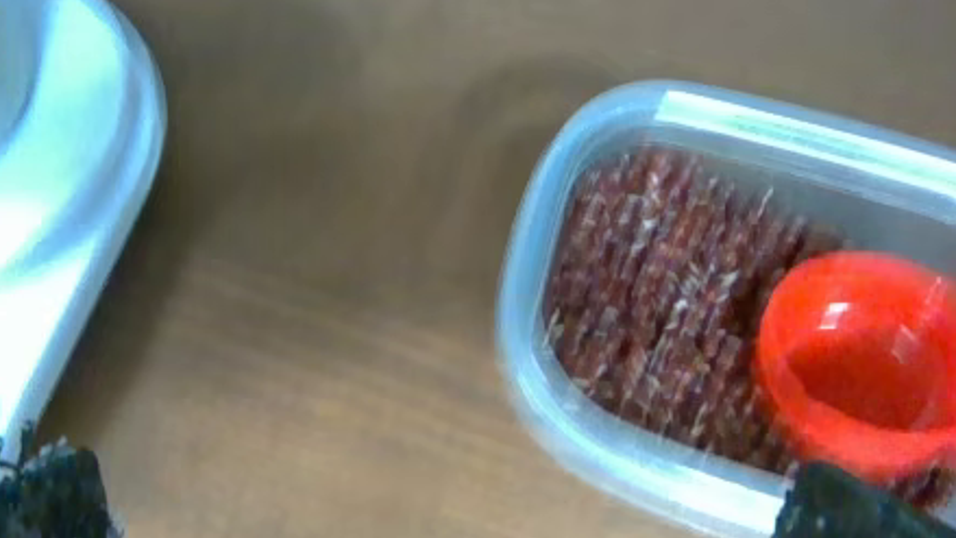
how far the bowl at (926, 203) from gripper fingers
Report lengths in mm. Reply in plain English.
Distance is 197 millimetres.
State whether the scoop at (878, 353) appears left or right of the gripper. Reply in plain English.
Hmm, right.
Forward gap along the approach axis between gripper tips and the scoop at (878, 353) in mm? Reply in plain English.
I'd say 107 millimetres.
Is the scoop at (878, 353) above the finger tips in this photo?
Yes.
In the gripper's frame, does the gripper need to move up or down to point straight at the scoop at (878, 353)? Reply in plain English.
Go down.
